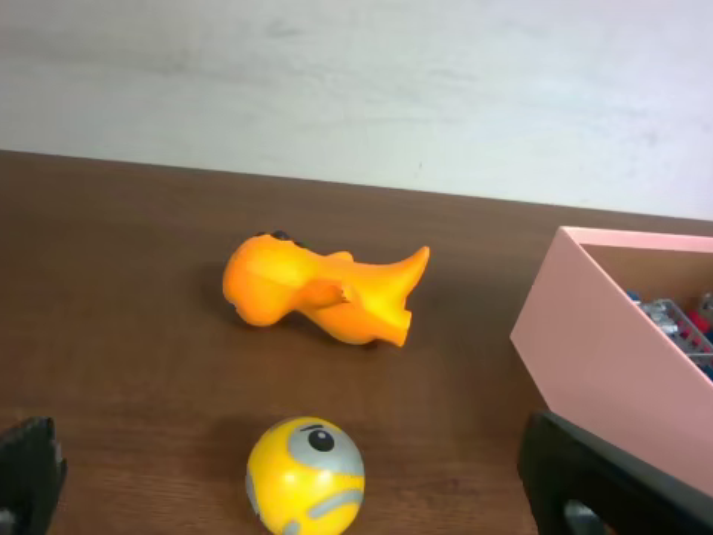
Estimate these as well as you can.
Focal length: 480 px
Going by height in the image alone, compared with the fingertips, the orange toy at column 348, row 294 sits higher.
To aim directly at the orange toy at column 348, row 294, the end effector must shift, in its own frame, down.
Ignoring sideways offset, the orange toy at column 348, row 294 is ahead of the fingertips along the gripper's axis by 21.2 cm.
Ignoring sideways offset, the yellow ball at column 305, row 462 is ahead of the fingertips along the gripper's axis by 8.3 cm.
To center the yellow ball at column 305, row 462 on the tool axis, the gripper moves 0.5 cm right and 9.9 cm down.
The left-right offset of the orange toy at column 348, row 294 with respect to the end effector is 3.5 cm right.
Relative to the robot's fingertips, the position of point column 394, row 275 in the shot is higher.
